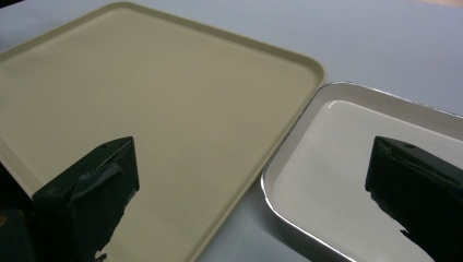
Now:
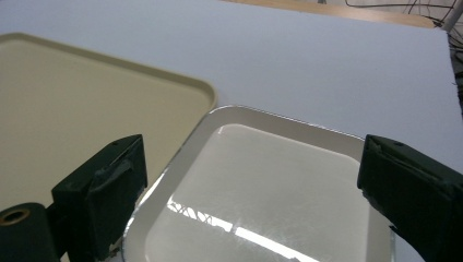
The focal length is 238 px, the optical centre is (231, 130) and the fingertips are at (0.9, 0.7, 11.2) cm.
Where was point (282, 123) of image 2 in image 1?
[396, 104]
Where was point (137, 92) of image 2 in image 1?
[241, 64]
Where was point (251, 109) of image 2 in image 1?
[363, 87]
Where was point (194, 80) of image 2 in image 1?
[300, 56]
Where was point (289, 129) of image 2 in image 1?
[403, 111]
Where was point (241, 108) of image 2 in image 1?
[352, 85]
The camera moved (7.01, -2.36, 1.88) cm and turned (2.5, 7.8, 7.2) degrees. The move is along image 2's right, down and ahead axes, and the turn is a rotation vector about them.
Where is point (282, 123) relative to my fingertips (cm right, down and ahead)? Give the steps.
In image 1: (396, 104)
Lens distortion: small
With the camera's turn undone = (396, 104) rotated by (-2.5, -7.8, -7.2) degrees = (348, 99)
Disparity in x = 348 − 282 = 66 px
Pixels from centre = 348 − 231 = 117 px
Depth = (focal length × move right − pixels from centre × move ahead) / disparity = (238 × 7.01 − 117 × 1.88) / 66 = (1668.38 − 219.96) / 66 = 1448.42 / 66 = 21.9 cm
Right of the camera = (x − centre x) × depth / focal length = (282 − 231) × 21.9 / 238 = 4.7 cm
Down from the camera = (y − centre y) × depth / focal length = (123 − 130) × 21.9 / 238 = -0.6 cm
From the fingertips = (right, down, depth) − fingertips = (4.7, -0.6, 21.9) − (0.9, 0.7, 11.2) = (3.8, -1.3, 10.7) cm
Would the fingertips close on that exact spot? no
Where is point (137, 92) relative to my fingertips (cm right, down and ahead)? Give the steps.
In image 1: (241, 64)
Lens distortion: small
With the camera's turn undone = (241, 64) rotated by (-2.5, -7.8, -7.2) degrees = (201, 76)
Disparity in x = 201 − 137 = 64 px
Pixels from centre = 201 − 231 = -30 px
Depth = (focal length × move right − pixels from centre × move ahead) / disparity = (238 × 7.01 − (-30) × 1.88) / 64 = (1668.38 − (-56.4)) / 64 = 1724.78 / 64 = 26.9 cm
Right of the camera = (x − centre x) × depth / focal length = (137 − 231) × 26.9 / 238 = -10.6 cm
Down from the camera = (y − centre y) × depth / focal length = (92 − 130) × 26.9 / 238 = -4.3 cm
From the fingertips = (right, down, depth) − fingertips = (-10.6, -4.3, 26.9) − (0.9, 0.7, 11.2) = (-11.5, -5.0, 15.7) cm
Would the fingertips close on that exact spot? no
